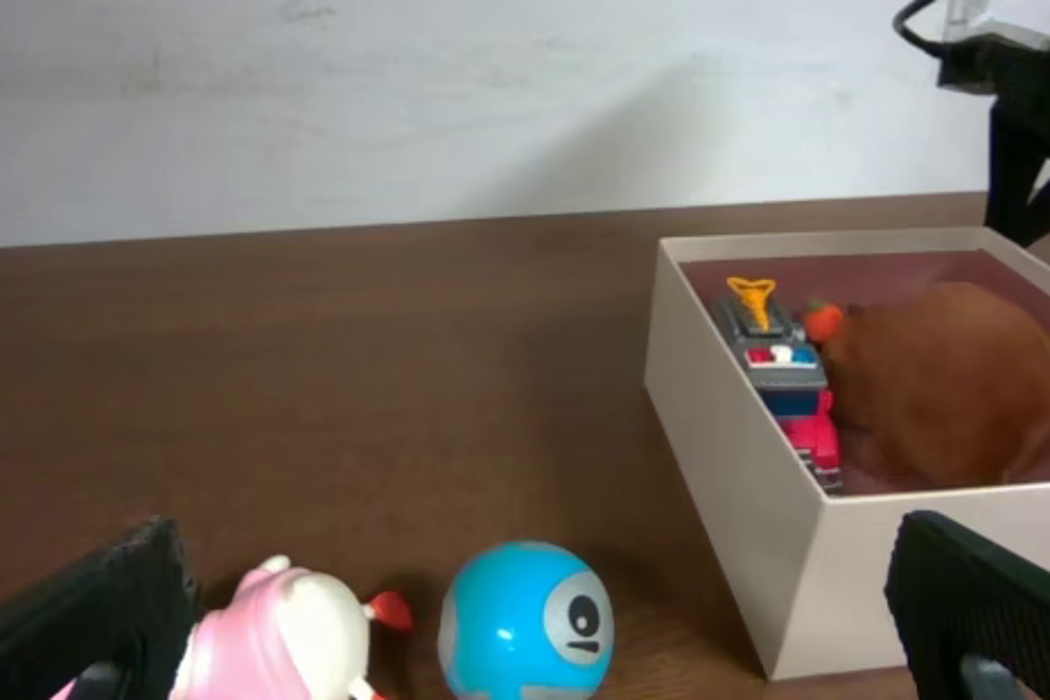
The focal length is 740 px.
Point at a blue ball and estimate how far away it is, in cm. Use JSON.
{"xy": [529, 633], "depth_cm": 22.4}
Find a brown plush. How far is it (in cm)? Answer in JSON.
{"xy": [949, 373], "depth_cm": 32.8}
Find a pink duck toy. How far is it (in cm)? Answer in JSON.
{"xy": [278, 646], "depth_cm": 22.7}
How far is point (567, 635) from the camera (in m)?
0.225
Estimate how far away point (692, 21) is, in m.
0.592
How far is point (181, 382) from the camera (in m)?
0.417
